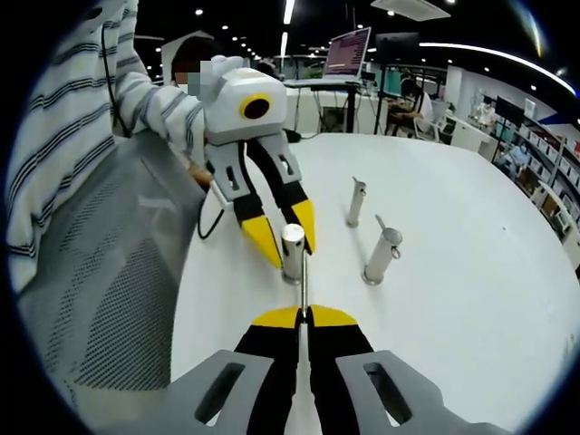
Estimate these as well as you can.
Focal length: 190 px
the spot at (425, 120) camera distance: 1604 mm
sensor-to-spot at (362, 138) distance: 531 mm
farther object (the spot at (386, 117) | the spot at (216, 80)): The spot at (386, 117)
distance to the spot at (458, 184) minus distance to the spot at (167, 239): 133 mm
the spot at (282, 169) distance from the spot at (362, 138): 459 mm
the spot at (282, 169) camera distance: 179 mm
